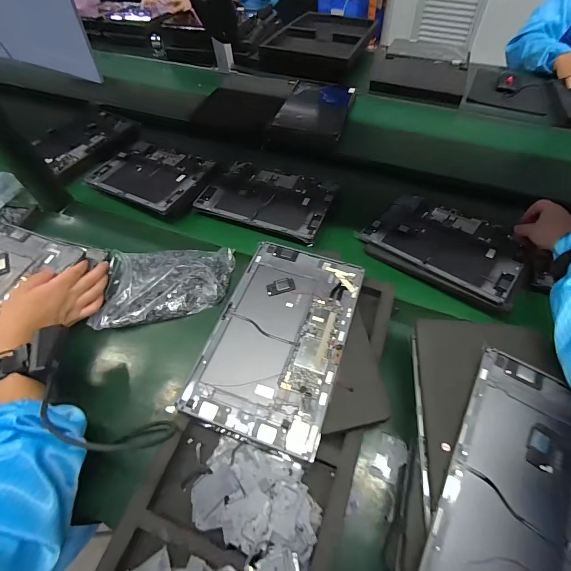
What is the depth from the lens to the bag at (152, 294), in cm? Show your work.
Edges: (87, 323), (233, 252)
Actual size across the line of sight ≈ 26.6 cm
Apparent size = √((233 − 87)² + (323 − 252)²) = 162 px
Focal length ≈ 320 px
Distance from the camera = focal length × actual size / apparent size = 320 × 26.6 / 162 = 52.5 cm
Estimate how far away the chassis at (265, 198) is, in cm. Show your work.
Edges: (209, 183), (325, 218)
Actual size across the line of sight ≈ 24.2 cm
Apparent size = √((325 − 209)² + (218 − 183)²) = 121 px
Distance from the camera = focal length × actual size / apparent size = 320 × 24.2 / 121 = 64.0 cm
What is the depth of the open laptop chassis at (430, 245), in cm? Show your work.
Edges: (370, 224), (521, 281)
Actual size across the line of sight ≈ 28.6 cm
Apparent size = √((521 − 370)² + (281 − 224)²) = 161 px
Distance from the camera = focal length × actual size / apparent size = 320 × 28.6 / 161 = 56.8 cm
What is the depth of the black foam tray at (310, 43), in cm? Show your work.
Edges: (262, 43), (361, 56)
Actual size across the line of sight ≈ 32.7 cm
Apparent size = √((361 − 262)² + (56 − 43)²) = 100 px
Distance from the camera = focal length × actual size / apparent size = 320 × 32.7 / 100 = 104.6 cm
